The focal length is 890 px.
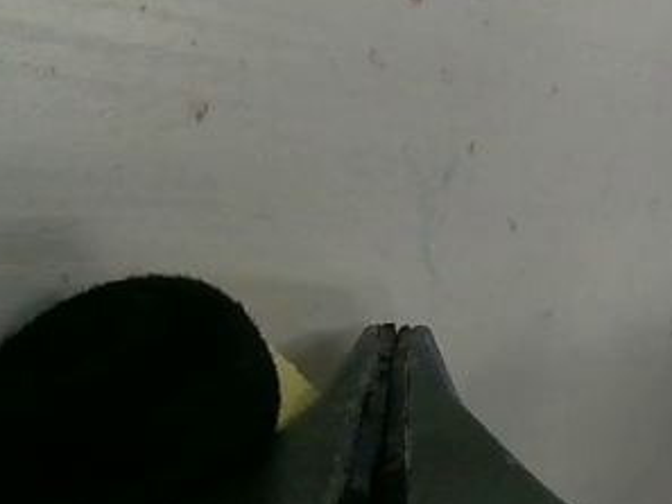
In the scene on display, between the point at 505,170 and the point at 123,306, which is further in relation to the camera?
the point at 505,170

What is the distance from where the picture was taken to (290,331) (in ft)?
0.48

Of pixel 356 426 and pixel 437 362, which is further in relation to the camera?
pixel 437 362

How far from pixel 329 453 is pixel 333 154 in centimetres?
6.7

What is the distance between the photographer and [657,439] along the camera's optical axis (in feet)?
0.74

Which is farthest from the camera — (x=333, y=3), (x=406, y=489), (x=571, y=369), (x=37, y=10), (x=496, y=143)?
(x=571, y=369)

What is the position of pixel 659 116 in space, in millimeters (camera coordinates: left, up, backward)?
(-82, 34, -215)

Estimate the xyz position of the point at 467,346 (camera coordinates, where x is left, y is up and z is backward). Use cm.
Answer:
(-2.6, -1.9, -17.6)

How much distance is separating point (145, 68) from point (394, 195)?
0.05m

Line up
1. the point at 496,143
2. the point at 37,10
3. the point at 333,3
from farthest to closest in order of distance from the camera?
the point at 496,143 > the point at 333,3 > the point at 37,10

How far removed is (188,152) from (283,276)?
0.086ft

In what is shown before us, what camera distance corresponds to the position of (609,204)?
20.4 cm

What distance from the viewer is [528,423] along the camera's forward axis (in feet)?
0.62

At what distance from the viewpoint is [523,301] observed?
18.6cm

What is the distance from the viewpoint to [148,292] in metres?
0.13

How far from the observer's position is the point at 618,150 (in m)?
0.20

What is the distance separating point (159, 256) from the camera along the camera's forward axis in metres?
0.13

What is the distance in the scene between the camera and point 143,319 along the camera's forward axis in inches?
5.11

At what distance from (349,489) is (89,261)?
0.06 metres

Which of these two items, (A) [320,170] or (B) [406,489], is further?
(A) [320,170]

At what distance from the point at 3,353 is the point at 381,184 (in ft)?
0.22

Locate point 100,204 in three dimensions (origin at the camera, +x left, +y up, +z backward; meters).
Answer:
(0.032, 0.007, -0.126)

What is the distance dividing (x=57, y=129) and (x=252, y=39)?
0.03m
